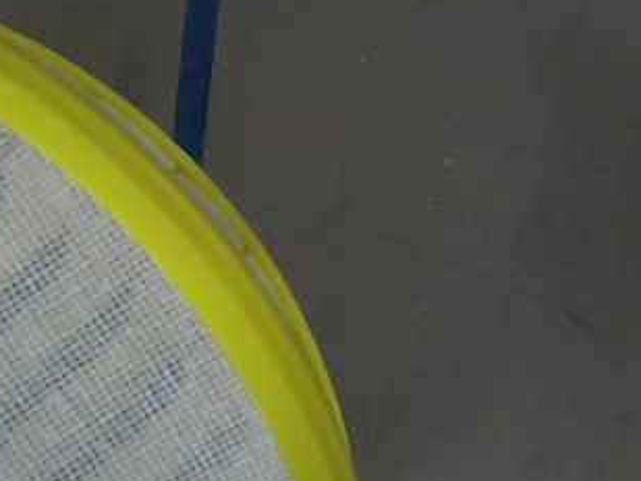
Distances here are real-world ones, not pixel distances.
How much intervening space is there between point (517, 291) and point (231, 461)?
0.582ft

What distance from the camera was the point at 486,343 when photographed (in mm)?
313

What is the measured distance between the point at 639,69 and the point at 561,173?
0.130 ft

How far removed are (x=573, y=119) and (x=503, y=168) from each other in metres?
0.027

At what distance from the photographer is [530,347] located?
1.030 feet

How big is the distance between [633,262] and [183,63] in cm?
15.6

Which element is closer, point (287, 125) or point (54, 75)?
point (54, 75)

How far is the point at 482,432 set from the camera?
0.316 m

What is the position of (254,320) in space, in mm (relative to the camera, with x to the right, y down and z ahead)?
(-7, 8, 99)

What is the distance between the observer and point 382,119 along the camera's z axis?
304mm

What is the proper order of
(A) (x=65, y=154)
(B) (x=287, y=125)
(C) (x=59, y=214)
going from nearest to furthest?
1. (A) (x=65, y=154)
2. (C) (x=59, y=214)
3. (B) (x=287, y=125)

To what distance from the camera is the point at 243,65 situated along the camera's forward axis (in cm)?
29.9

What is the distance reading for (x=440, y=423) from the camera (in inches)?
12.41

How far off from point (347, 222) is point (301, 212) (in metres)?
0.015

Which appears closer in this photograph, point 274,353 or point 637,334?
point 274,353

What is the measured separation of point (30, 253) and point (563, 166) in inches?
7.75

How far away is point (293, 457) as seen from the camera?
0.349 feet

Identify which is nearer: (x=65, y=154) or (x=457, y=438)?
(x=65, y=154)

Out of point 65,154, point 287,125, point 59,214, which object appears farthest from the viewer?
point 287,125

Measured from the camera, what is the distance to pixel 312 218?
0.306m

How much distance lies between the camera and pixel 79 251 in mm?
155

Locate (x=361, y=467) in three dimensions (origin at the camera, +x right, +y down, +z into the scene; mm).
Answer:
(14, 75, 315)

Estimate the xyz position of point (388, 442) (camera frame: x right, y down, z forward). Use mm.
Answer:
(22, 66, 315)
